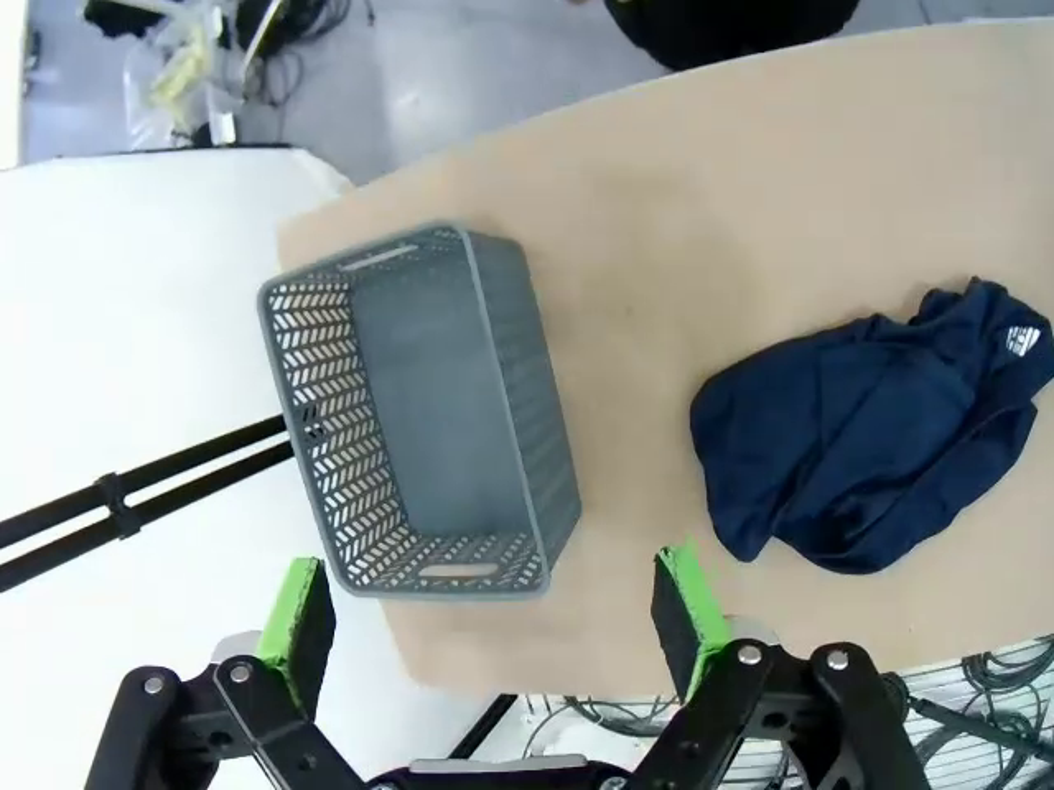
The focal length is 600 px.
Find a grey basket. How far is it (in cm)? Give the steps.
Location: (412, 366)
Opposite edges: (297, 456), (556, 391)
Apparent size = sqrt((556 - 297)^2 + (456 - 391)^2) = 267 px
Real size: about 24.6 cm
Depth = focal length * real size / apparent size = 600 * 24.6 / 267 = 55.3 cm
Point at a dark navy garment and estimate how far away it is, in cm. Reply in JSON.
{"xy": [847, 440], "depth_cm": 41.8}
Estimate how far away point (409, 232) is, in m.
0.432
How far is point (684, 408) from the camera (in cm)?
51.3
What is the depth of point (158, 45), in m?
1.666
